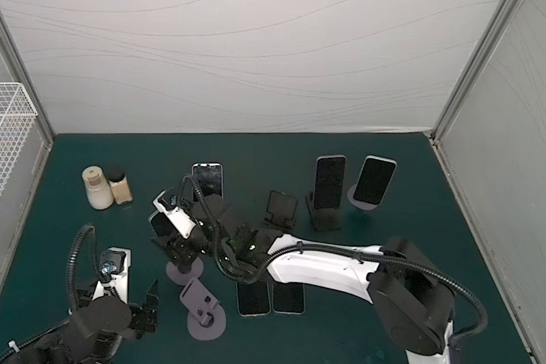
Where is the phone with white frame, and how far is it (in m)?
(374, 179), 0.964 m
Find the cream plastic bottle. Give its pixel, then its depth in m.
(100, 197), 1.053 m
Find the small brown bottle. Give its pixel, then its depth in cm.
(119, 181), 101.5 cm
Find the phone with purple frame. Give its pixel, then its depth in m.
(326, 166), 0.974 m
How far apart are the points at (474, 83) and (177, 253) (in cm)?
91.7
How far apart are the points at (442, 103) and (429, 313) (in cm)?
89.7
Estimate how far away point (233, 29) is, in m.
1.00
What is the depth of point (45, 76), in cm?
110.1
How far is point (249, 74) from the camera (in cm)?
112.4
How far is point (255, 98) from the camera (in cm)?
117.1
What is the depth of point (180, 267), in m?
0.97
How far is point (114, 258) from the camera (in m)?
0.60
